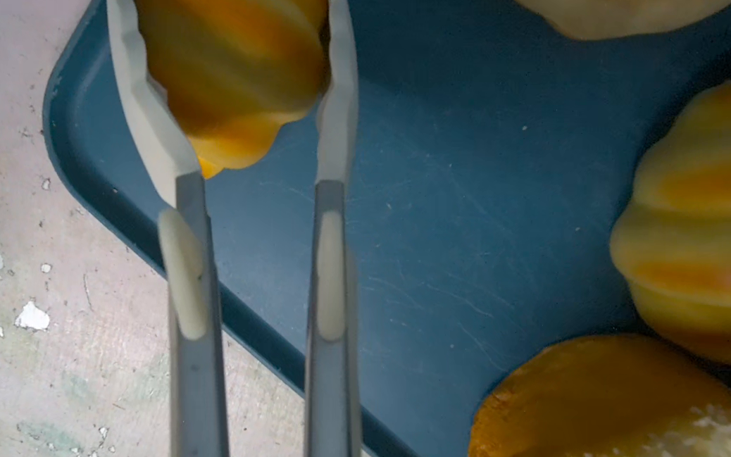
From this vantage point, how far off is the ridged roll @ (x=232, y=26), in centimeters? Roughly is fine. 13 centimetres
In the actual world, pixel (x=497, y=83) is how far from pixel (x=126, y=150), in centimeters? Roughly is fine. 15 centimetres
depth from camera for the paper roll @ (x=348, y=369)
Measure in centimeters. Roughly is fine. This photo doesn't show any paper roll.
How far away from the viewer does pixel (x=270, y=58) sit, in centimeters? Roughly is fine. 13 centimetres
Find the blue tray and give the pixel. (x=451, y=163)
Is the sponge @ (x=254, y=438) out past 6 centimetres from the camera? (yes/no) I'd need a view that shows the sponge, and this one doesn't.
